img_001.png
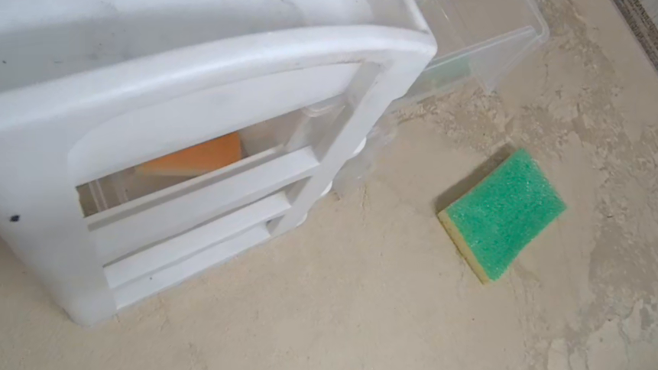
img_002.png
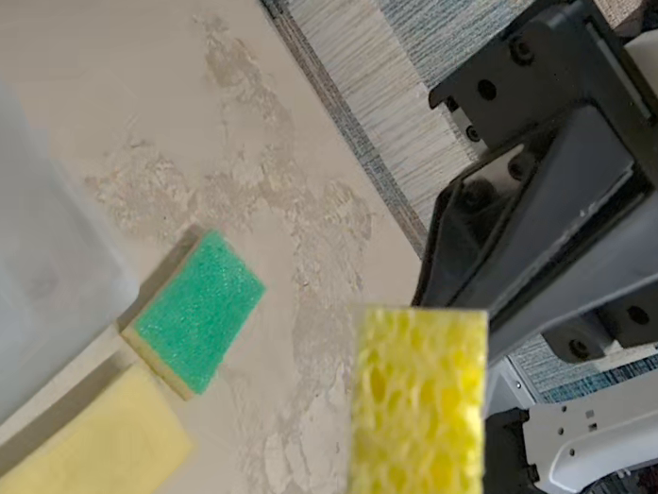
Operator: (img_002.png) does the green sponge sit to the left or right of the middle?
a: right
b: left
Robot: b: left
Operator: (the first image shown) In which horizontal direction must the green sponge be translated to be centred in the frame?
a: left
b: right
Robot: a: left
